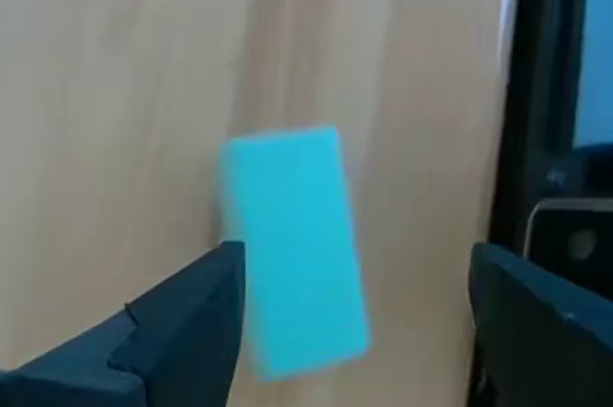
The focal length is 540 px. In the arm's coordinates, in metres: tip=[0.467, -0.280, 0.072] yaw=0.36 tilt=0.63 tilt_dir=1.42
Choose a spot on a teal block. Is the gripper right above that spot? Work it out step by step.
Teal block: at (296, 252)
Going straight down, the gripper lands at: (286, 278)
Offset right in the picture ~ 0.004 m
Offset up in the picture ~ 0.007 m
Picture right, in the arm's axes = (cos(yaw), sin(yaw)) = (cos(0.36), sin(0.36)) = (0.936, 0.352)
Picture up, in the arm's axes = (-sin(yaw), cos(yaw)) = (-0.352, 0.936)
Move = offset right * picture right + offset up * picture up = 0.004 * (0.936, 0.352) + 0.007 * (-0.352, 0.936) = (0.001, 0.008) m
Goal = tip + move = (0.467, -0.280) + (0.001, 0.008) = (0.468, -0.272) m
Length of the move = sqrt(0.001**2 + 0.008**2) = 0.008 m
Lined up (within 0.02 m)? 0.008 < 0.02, so yes
